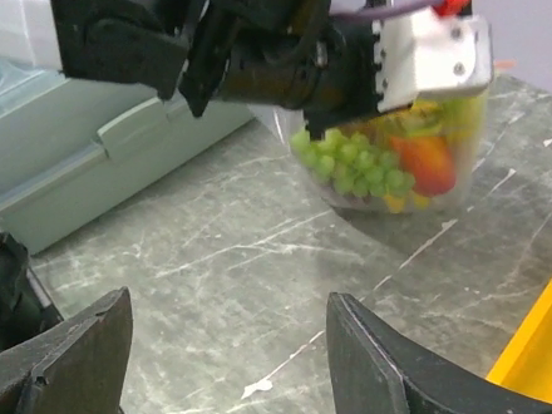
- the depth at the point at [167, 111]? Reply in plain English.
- As far as I can tell, the point at [167, 111] is 69.6cm from the camera.
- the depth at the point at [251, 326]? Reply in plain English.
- As far as I can tell, the point at [251, 326] is 59.6cm from the camera.
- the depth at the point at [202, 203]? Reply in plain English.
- As far as I can tell, the point at [202, 203] is 73.4cm from the camera.
